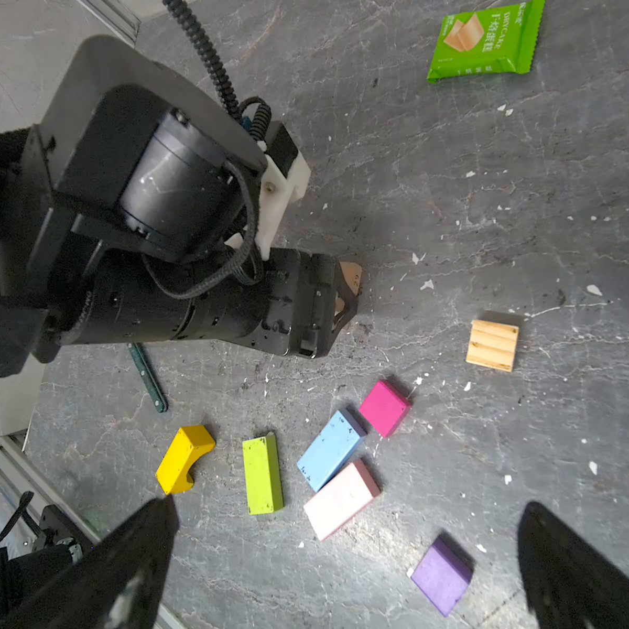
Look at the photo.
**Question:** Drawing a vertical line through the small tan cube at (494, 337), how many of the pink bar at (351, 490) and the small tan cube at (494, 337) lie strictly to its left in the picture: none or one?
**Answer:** one

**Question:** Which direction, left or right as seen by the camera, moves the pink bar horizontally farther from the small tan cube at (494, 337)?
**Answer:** left

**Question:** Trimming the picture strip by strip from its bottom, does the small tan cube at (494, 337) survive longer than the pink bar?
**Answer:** yes

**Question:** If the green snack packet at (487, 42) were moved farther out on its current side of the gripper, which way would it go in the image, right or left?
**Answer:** right

